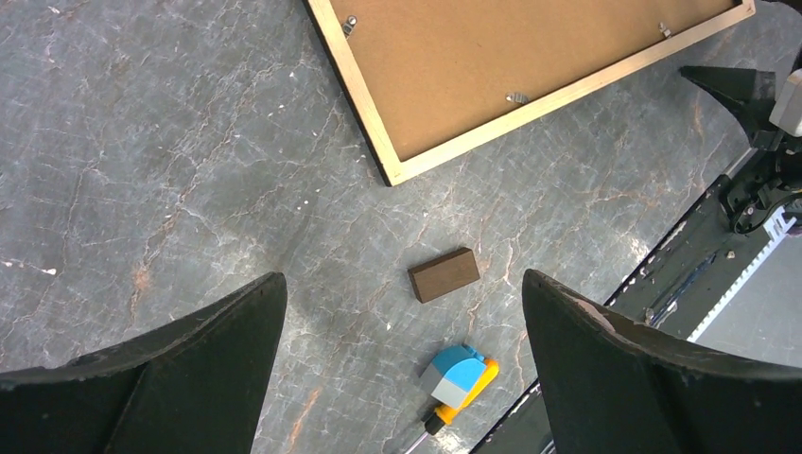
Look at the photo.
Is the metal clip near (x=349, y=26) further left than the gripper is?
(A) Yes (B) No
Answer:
A
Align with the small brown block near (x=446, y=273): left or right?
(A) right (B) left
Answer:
A
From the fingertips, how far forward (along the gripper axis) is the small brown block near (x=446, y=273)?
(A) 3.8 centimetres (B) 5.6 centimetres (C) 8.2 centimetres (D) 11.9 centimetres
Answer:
D
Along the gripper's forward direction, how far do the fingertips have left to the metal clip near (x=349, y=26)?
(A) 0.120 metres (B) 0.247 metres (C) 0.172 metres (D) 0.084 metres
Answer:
B
